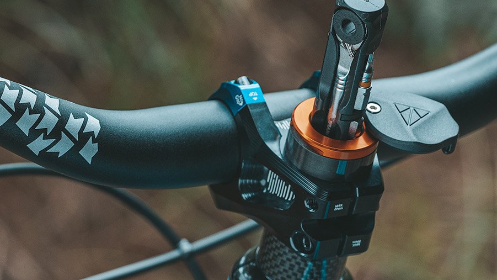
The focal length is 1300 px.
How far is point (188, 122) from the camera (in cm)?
59.4
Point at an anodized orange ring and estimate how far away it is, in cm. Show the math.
Location: (330, 143)
Opposite edges: (293, 119), (367, 156)
Size in the image = √((367 − 293)² + (156 − 119)²) = 83 px
Physical size ≈ 3.6 cm
Distance = focal length × physical size ÷ size in the image = 1300 × 3.6 ÷ 83 = 56.4 cm
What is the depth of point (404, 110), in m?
0.571
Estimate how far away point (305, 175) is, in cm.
57.3
